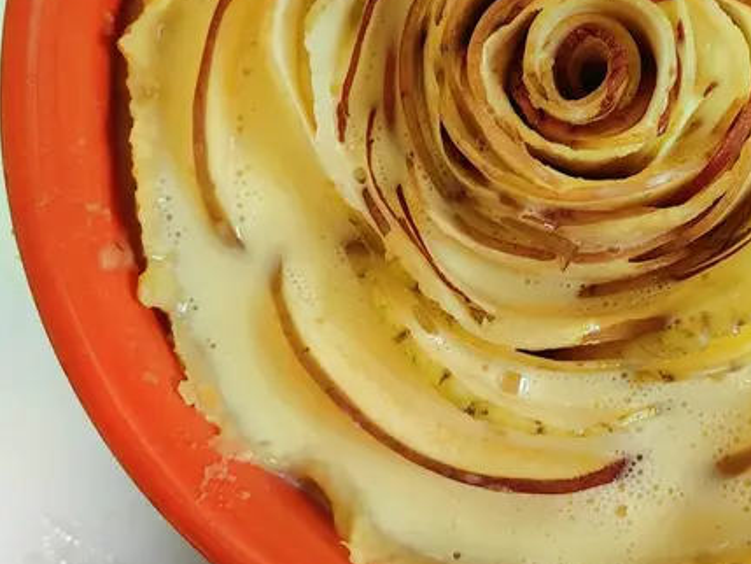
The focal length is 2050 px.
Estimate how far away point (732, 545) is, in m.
0.362
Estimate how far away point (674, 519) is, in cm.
36.2
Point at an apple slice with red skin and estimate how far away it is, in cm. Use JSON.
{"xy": [410, 451], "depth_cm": 35.9}
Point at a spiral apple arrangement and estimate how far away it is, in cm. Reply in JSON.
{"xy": [583, 125], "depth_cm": 34.1}
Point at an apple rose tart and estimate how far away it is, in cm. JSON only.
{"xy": [620, 118], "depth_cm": 34.2}
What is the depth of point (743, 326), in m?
0.351
